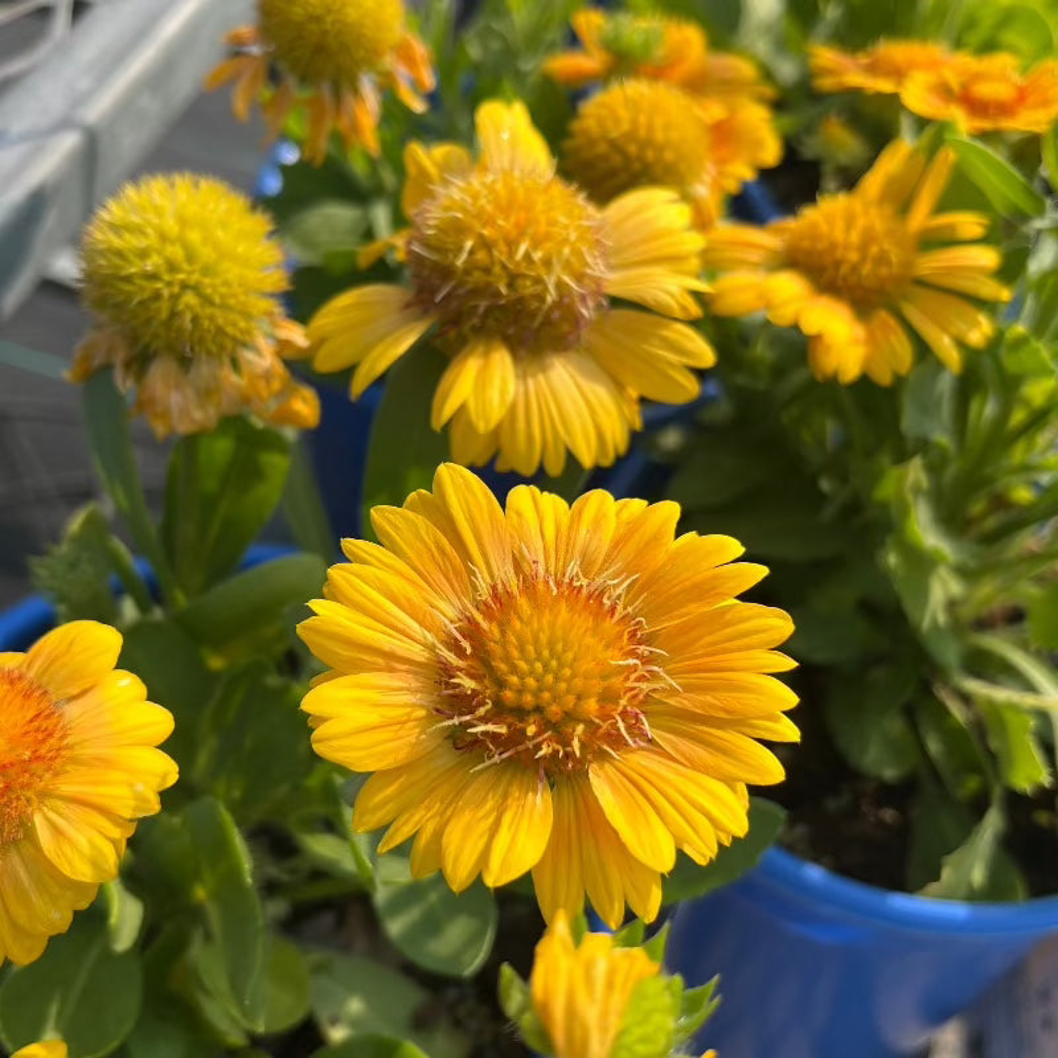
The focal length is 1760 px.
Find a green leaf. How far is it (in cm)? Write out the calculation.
Pixel: (122, 468)
Endpoints: (93, 376), (167, 598)
Apparent size = sqrt((167 - 93)^2 + (598 - 376)^2) = 234 px
Real size: about 4.3 cm
Depth = focal length * real size / apparent size = 1760 * 4.3 / 234 = 32.3 cm
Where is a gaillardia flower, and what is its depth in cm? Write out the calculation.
Pixel: (549, 691)
Endpoints: (303, 623), (779, 766)
Apparent size = sqrt((779 - 303)^2 + (766 - 623)^2) = 497 px
Real size: about 7.3 cm
Depth = focal length * real size / apparent size = 1760 * 7.3 / 497 = 25.9 cm
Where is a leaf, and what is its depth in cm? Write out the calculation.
Pixel: (228, 898)
Endpoints: (206, 798), (254, 1009)
Apparent size = sqrt((254 - 206)^2 + (1009 - 798)^2) = 216 px
Real size: about 3.6 cm
Depth = focal length * real size / apparent size = 1760 * 3.6 / 216 = 29.3 cm
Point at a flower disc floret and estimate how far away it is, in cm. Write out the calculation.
Pixel: (509, 259)
Endpoints: (409, 236), (602, 283)
Apparent size = sqrt((602 - 409)^2 + (283 - 236)^2) = 199 px
Real size: about 3.5 cm
Depth = focal length * real size / apparent size = 1760 * 3.5 / 199 = 31.0 cm
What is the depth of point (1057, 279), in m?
0.346
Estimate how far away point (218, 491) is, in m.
0.351
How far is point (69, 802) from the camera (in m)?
0.252
